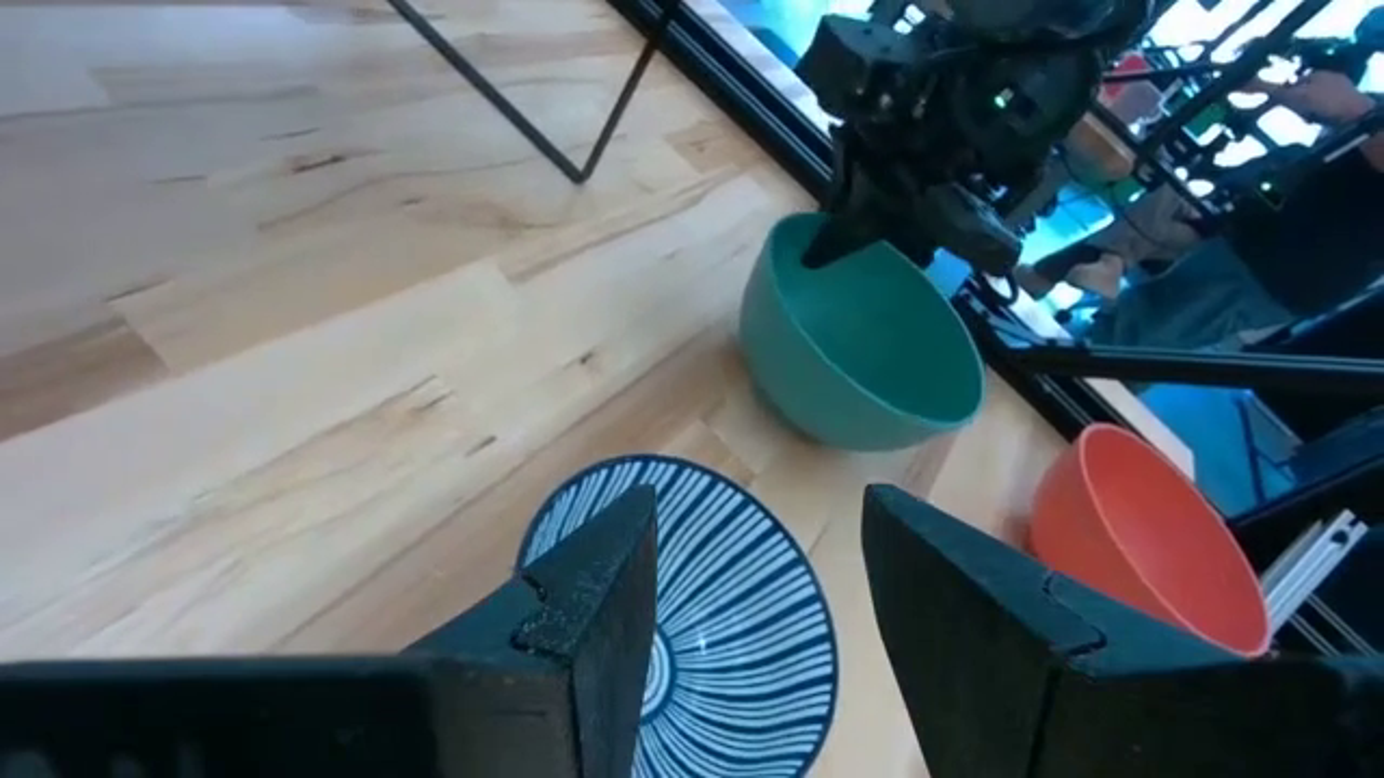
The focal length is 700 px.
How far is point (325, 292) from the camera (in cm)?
30.2
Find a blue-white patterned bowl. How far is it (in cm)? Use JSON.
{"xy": [742, 666], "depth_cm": 26.6}
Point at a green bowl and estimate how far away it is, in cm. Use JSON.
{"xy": [824, 316], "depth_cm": 46.0}
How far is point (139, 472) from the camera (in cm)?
22.5
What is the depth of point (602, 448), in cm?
33.1
